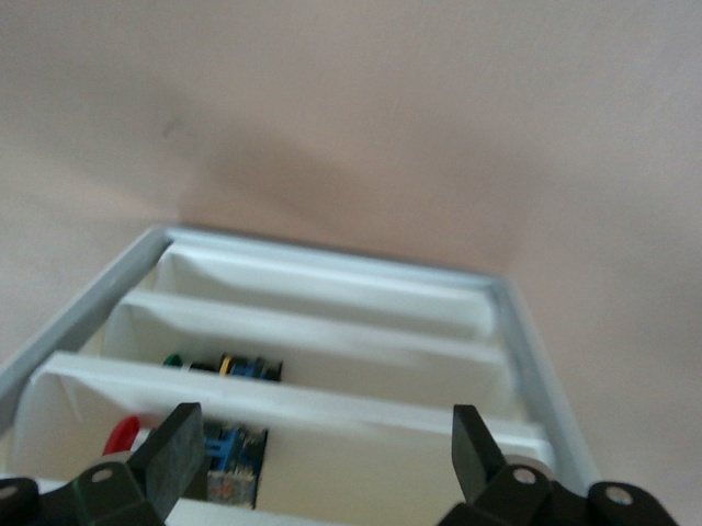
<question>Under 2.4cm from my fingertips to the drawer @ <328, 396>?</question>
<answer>no</answer>
